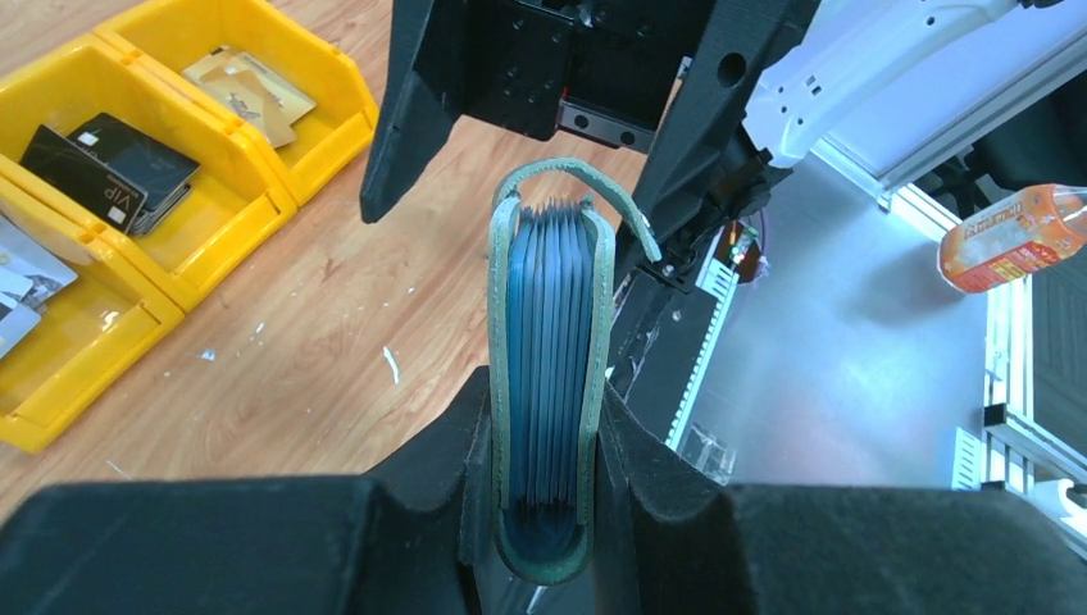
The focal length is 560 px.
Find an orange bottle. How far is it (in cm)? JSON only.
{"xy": [1017, 237], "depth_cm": 68.5}
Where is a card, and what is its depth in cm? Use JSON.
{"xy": [81, 176], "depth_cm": 40.3}
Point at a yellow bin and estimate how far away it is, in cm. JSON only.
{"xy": [168, 32], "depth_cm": 45.2}
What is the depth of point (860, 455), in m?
0.603
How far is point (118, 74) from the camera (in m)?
0.408
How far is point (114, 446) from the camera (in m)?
0.375
